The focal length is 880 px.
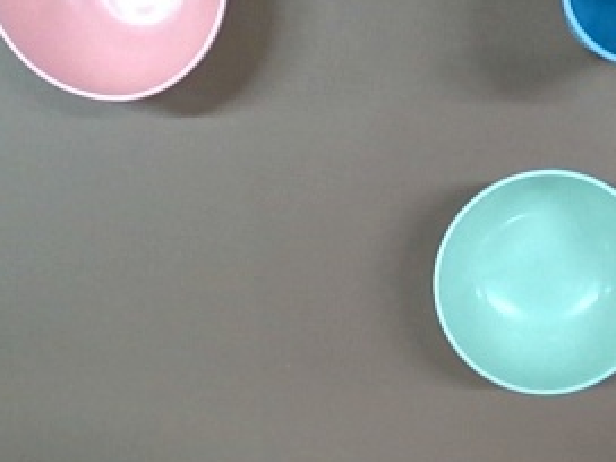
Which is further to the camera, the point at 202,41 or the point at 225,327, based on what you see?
the point at 225,327

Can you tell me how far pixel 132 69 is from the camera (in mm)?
560

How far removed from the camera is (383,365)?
1.897 feet

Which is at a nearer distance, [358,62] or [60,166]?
[358,62]

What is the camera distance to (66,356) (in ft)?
2.012

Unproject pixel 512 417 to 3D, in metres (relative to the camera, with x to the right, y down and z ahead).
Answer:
(0.136, 0.125, 0.568)

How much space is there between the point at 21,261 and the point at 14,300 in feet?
0.086

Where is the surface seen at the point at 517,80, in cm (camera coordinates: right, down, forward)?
(13.0, -9.4, 54.1)

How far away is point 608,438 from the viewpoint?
55.8 cm

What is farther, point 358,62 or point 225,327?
point 225,327

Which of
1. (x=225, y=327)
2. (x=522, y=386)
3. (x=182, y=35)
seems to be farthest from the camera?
(x=225, y=327)

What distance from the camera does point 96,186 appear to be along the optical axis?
595mm

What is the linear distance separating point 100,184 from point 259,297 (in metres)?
0.122

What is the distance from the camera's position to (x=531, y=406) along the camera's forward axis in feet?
1.854

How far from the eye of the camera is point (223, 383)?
598 mm

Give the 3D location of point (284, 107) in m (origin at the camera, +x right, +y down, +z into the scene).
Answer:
(-0.013, -0.076, 0.568)

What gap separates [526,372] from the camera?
523 millimetres

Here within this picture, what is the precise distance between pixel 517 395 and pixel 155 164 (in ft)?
0.908

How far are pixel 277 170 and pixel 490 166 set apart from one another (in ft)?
0.441

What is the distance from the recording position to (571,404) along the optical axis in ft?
1.837

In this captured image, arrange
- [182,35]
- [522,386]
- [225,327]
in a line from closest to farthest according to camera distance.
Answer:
[522,386], [182,35], [225,327]

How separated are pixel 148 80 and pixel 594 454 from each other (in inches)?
14.52

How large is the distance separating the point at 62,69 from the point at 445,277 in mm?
253
